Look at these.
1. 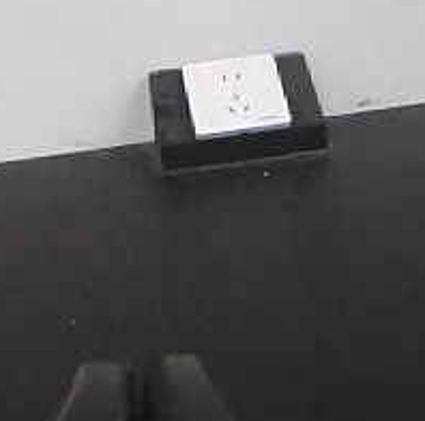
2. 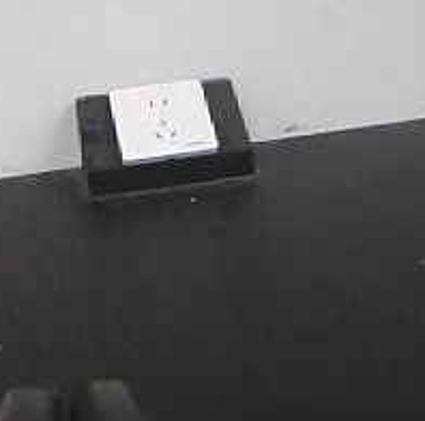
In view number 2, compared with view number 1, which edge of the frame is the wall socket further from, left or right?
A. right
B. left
A.
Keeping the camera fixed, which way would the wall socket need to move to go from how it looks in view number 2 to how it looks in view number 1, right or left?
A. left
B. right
B.
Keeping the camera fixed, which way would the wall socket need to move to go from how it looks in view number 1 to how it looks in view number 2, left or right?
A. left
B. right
A.
